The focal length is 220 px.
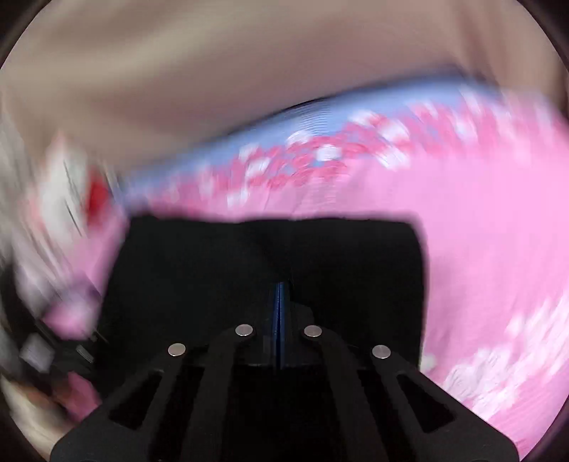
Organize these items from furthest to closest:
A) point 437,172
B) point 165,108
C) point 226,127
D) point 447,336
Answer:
point 226,127, point 165,108, point 437,172, point 447,336

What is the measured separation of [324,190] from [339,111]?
7.30 inches

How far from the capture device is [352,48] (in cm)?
20.4

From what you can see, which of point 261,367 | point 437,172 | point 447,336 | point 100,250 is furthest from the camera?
point 100,250

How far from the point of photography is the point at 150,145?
0.430 metres

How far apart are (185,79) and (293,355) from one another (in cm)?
35.4

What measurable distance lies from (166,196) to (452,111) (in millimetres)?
581

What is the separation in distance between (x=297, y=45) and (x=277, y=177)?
0.191m

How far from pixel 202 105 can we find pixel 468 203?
0.392 m

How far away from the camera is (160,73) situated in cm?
22.6

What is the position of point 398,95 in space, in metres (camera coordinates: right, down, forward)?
(0.198, -0.234, 0.286)

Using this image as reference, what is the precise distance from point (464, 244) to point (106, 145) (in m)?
0.735

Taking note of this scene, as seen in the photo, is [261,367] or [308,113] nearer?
[261,367]

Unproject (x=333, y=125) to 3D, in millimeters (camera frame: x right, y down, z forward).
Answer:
(80, -169, 317)

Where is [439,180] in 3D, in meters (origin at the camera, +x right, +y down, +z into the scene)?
(0.166, -0.054, 0.186)

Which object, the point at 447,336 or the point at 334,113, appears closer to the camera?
the point at 447,336

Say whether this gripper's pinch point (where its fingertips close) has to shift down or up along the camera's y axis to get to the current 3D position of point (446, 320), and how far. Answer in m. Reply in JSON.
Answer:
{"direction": "down", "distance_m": 0.028}

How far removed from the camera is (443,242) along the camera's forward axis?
15.1cm

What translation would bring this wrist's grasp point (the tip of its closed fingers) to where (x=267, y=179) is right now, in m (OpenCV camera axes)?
(-0.025, -0.110, 0.180)

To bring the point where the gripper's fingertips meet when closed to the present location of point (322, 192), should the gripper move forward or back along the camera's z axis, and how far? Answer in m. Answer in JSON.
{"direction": "forward", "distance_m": 0.116}

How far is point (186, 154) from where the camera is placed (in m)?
0.469

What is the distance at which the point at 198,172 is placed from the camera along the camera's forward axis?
0.438 m

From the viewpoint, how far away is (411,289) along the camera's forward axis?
13.6 cm

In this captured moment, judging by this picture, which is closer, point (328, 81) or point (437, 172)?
point (437, 172)

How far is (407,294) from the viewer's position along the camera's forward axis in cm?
13.5

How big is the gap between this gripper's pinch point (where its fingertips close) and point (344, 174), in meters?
0.172

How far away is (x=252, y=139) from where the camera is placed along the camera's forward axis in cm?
40.5
